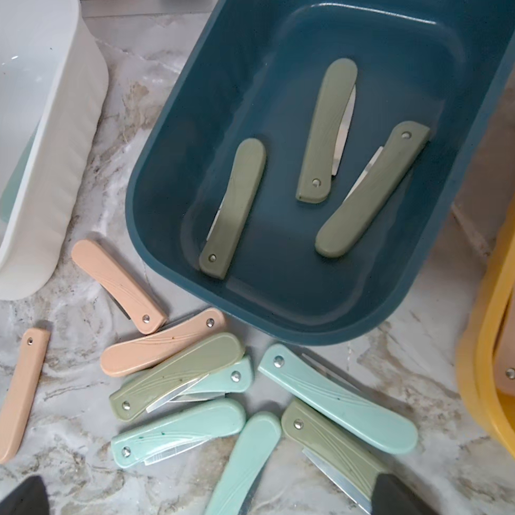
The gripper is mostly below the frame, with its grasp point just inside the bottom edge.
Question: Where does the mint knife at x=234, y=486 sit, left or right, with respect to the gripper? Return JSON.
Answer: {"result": "right"}

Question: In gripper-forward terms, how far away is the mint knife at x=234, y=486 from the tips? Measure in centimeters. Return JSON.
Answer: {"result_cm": 8.5}

